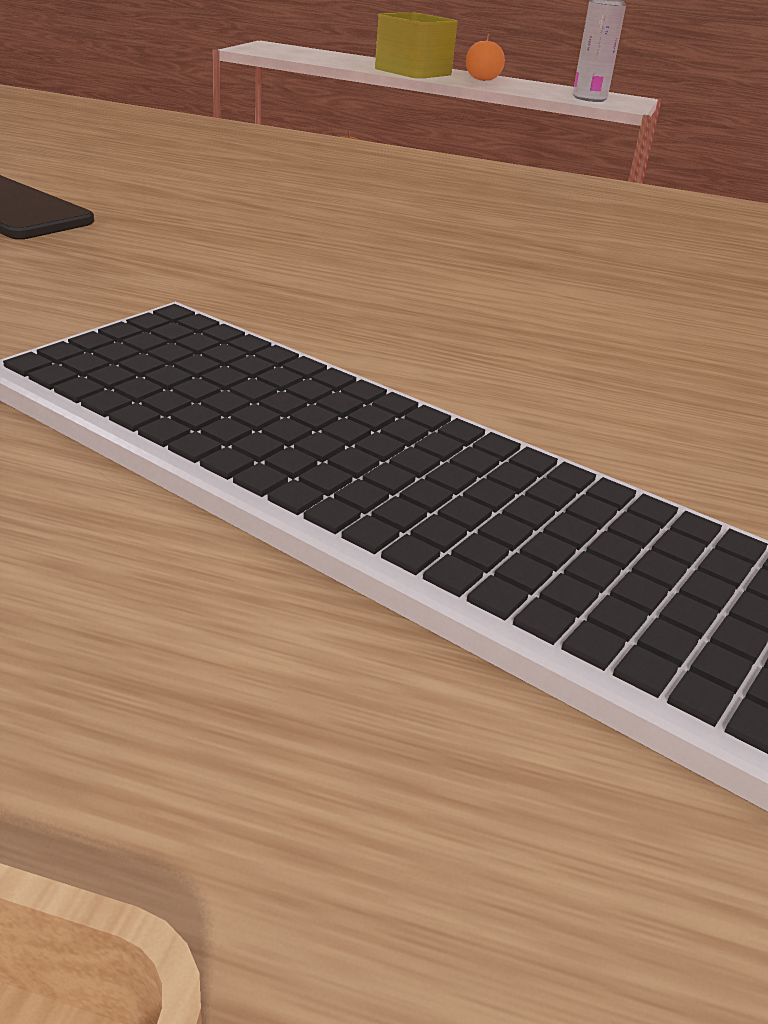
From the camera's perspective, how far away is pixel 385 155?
942mm

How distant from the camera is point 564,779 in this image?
0.959ft

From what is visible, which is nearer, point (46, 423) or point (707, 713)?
point (707, 713)

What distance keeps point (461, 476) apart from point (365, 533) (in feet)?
0.204

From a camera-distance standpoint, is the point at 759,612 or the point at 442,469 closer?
the point at 759,612

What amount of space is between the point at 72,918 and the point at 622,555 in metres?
0.238

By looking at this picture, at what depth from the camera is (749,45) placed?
271.2cm

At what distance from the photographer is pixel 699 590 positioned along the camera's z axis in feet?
1.152

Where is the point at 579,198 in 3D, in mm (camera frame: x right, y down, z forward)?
(178, -285, 867)

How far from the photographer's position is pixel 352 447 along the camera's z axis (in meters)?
0.418

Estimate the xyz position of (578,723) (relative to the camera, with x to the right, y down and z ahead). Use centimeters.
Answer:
(6.4, 6.9, 31.3)

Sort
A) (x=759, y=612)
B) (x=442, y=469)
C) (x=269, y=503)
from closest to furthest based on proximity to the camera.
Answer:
(x=759, y=612), (x=269, y=503), (x=442, y=469)

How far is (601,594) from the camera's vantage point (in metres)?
0.349

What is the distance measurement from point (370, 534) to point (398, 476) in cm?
4.6

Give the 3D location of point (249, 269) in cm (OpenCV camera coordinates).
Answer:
(-9.1, -16.3, 64.1)

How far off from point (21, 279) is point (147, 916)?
1.594 feet

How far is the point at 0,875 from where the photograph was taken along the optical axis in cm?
20.7

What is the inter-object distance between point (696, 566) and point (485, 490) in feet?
0.291

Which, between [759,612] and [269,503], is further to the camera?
[269,503]

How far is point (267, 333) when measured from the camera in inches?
21.85

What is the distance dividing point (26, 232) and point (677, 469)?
0.462 metres

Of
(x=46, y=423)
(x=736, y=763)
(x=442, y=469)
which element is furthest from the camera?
(x=46, y=423)

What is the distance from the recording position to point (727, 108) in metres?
2.809
